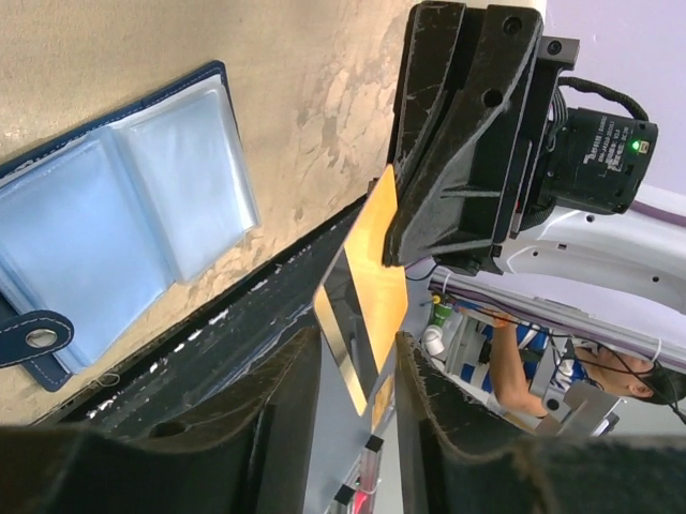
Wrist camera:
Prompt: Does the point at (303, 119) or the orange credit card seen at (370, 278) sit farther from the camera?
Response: The point at (303, 119)

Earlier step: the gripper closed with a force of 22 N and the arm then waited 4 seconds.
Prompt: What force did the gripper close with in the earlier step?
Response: The gripper closed with a force of 22 N.

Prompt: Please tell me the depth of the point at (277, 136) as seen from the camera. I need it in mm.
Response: ~331 millimeters

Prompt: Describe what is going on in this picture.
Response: A flat orange card with a dark stripe is between the dark fingers at the bottom and another black gripper on a white robot arm. An open holder with clear plastic sleeves and dark blue edging lies on a worn tan surface to the left. A person in a dark cap is in the background at the right.

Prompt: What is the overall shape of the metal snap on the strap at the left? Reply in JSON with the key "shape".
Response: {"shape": "round"}

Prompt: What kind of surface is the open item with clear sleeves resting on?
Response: It is resting on a worn tan tabletop with scuffed patches.

